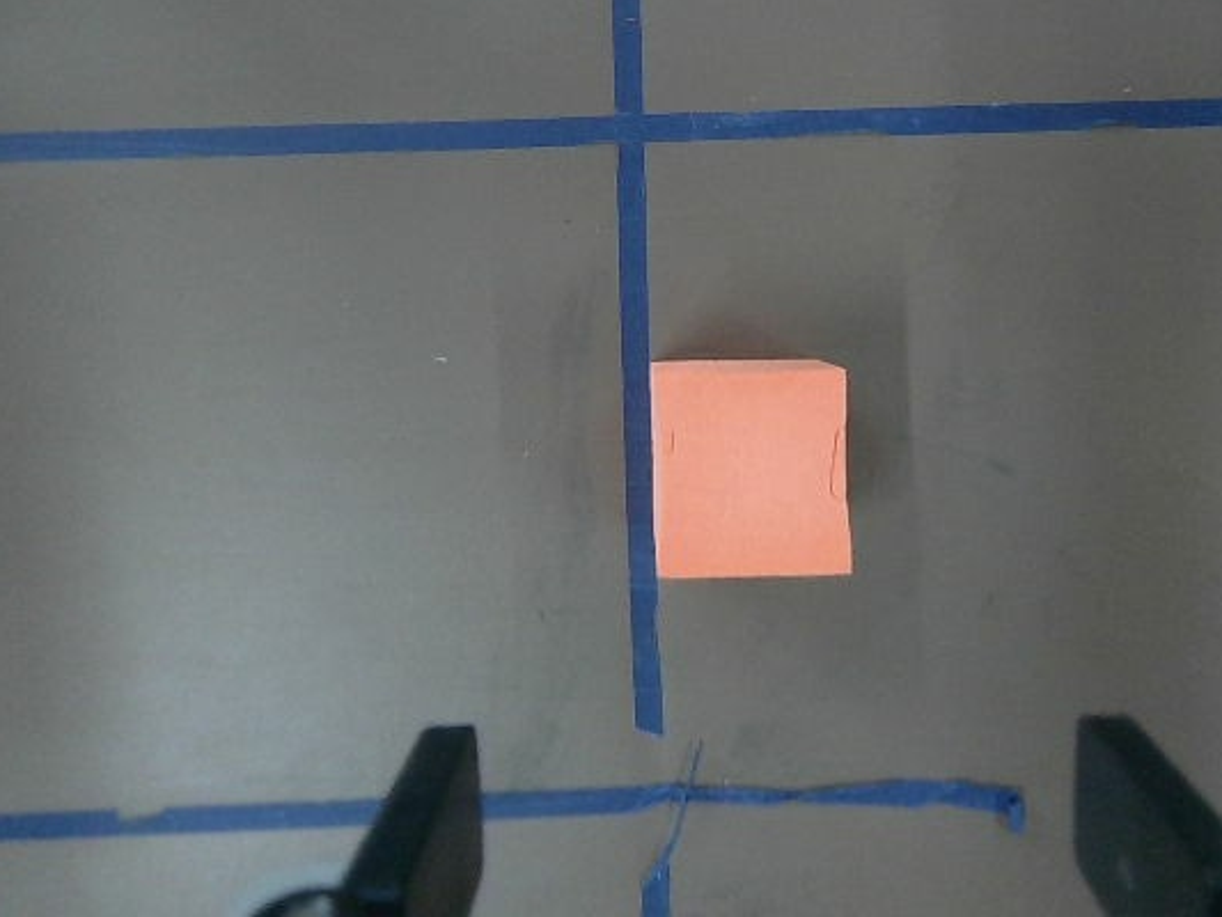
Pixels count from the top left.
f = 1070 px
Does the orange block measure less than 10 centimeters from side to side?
Yes
